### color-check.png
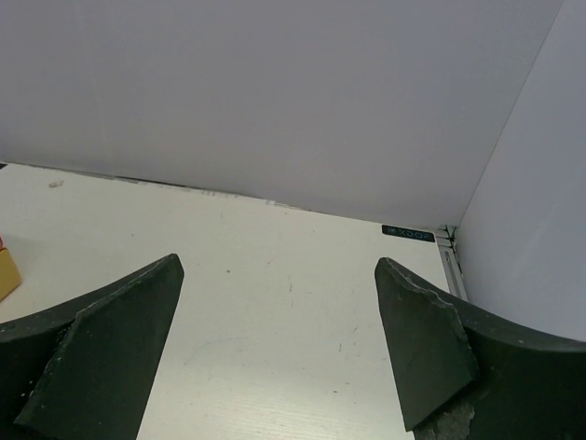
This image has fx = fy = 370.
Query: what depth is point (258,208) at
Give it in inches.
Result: 31.0 inches
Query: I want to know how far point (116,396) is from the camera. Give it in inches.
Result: 3.8 inches
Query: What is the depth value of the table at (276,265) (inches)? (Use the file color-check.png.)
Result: 25.6 inches
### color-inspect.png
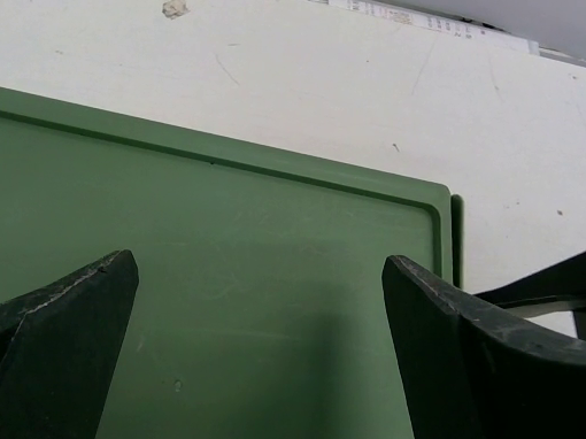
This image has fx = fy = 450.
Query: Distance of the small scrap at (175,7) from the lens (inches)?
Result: 17.6 inches
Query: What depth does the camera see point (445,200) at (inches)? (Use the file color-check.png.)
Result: 30.7 inches
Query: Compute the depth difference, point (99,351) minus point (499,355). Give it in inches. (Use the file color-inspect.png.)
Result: 1.8 inches
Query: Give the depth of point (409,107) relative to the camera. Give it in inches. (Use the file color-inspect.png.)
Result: 19.5 inches
